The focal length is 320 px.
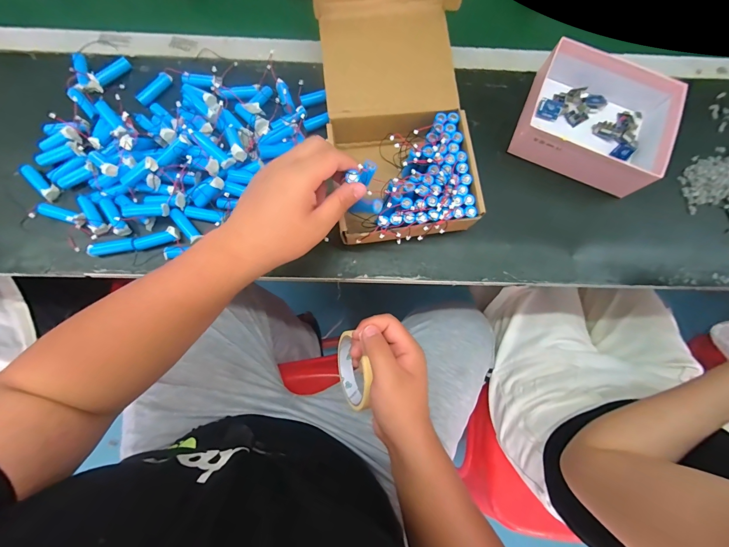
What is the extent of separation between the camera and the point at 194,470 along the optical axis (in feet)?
0.94

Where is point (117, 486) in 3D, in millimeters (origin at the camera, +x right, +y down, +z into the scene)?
(-183, 158, 236)

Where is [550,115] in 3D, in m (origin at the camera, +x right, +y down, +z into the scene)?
(0.251, -0.213, 0.431)

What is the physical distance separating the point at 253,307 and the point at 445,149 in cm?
43.9

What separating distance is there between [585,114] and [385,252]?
34.1 centimetres

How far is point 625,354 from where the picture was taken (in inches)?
22.57

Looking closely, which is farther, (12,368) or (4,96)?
(4,96)

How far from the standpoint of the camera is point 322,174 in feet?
0.91

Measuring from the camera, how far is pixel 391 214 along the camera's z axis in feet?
1.18

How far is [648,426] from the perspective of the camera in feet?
1.15

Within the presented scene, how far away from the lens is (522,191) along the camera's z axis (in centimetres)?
42.9

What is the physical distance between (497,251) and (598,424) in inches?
9.57

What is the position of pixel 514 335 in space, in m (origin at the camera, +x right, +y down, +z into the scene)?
(0.282, 0.117, 0.599)

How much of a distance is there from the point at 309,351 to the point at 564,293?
23.58 inches

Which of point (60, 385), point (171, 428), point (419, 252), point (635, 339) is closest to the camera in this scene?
point (60, 385)

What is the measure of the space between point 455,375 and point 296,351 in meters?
0.42

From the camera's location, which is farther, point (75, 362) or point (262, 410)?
point (262, 410)

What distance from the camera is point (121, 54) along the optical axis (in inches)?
17.43

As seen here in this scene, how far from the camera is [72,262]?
0.38 meters

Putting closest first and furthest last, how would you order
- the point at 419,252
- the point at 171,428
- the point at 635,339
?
1. the point at 419,252
2. the point at 171,428
3. the point at 635,339

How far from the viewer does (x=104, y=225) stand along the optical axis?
388mm

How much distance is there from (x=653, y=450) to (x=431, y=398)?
25.1 centimetres
